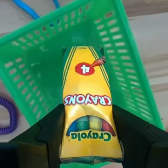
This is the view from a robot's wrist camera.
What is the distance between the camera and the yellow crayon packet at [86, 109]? The camera is 0.092 meters from the yellow crayon packet at [86, 109].
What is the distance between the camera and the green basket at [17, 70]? The camera is 0.147 meters from the green basket at [17, 70].
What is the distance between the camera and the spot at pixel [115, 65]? The camera is 0.172 meters from the spot at pixel [115, 65].
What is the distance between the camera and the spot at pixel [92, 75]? The camera is 0.107 meters from the spot at pixel [92, 75].
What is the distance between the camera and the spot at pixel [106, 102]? The camera is 0.097 meters from the spot at pixel [106, 102].
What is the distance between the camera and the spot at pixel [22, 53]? The camera is 0.160 meters from the spot at pixel [22, 53].
